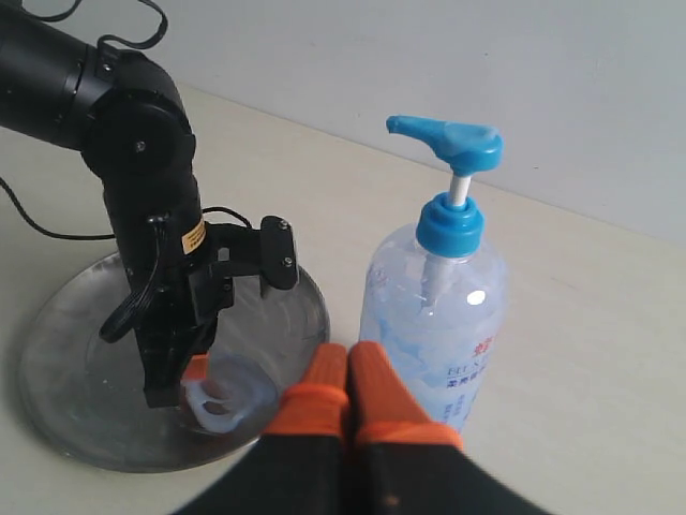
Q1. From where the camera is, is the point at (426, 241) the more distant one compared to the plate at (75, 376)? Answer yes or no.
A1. No.

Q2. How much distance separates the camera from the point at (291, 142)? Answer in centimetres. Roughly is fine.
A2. Roughly 76cm from the viewpoint.

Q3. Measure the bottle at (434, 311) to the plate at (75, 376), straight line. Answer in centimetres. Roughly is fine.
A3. Just about 32cm.

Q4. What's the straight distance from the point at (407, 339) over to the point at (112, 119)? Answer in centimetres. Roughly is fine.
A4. Best guess: 20cm.

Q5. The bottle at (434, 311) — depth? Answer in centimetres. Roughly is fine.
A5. 30cm from the camera.

